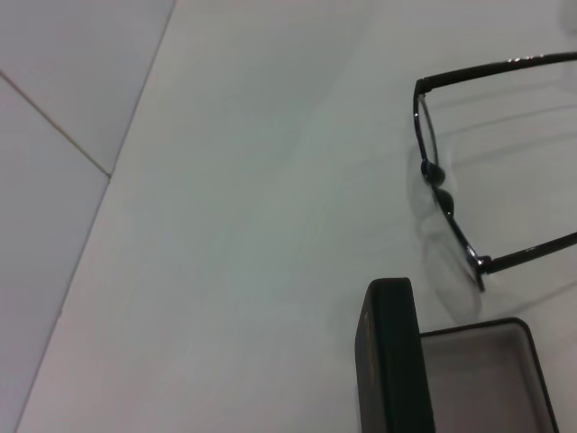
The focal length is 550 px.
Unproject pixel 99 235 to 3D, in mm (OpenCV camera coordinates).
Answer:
(-158, 14, 478)

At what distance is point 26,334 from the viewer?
406mm

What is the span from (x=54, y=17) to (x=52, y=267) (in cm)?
22.2

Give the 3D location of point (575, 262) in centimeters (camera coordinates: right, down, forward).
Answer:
(15.2, 2.3, 28.7)

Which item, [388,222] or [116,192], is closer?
[388,222]

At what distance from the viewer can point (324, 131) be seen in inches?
17.06

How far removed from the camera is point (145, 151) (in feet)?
1.726

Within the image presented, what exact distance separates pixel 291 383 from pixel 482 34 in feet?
0.969

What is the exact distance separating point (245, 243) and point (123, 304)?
0.105m

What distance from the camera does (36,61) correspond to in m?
0.459

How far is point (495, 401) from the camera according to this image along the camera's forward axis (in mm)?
263

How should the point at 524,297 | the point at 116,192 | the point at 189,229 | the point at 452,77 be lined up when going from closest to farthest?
the point at 524,297, the point at 452,77, the point at 189,229, the point at 116,192

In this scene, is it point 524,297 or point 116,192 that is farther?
point 116,192

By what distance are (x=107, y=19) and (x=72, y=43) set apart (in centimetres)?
7.1

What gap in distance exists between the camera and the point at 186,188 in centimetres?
46.6

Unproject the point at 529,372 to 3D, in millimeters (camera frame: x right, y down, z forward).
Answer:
(118, 73, 264)

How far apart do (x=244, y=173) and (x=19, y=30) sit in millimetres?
215

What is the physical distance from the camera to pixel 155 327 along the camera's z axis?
15.27 inches

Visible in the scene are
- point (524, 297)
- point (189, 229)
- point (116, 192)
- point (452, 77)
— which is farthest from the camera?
point (116, 192)

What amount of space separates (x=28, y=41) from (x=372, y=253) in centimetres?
33.1

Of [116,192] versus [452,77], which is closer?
[452,77]

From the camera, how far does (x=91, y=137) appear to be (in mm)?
505

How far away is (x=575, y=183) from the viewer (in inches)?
12.35
